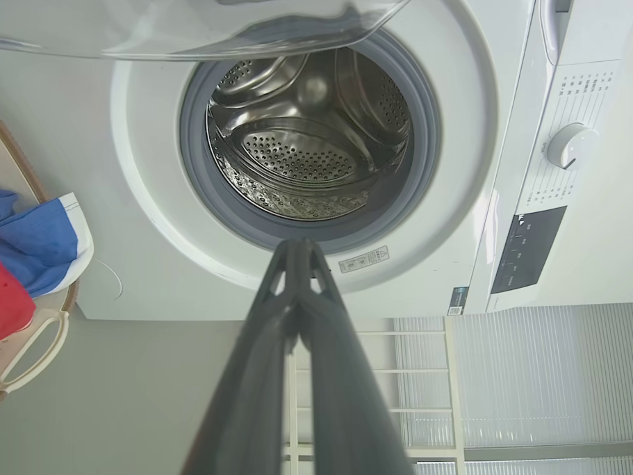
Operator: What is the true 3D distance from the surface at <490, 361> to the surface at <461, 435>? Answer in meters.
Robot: 0.431
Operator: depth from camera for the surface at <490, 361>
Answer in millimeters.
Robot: 1968
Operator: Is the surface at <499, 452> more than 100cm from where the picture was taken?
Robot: yes
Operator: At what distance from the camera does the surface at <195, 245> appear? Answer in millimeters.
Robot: 546
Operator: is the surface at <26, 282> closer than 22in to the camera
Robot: yes
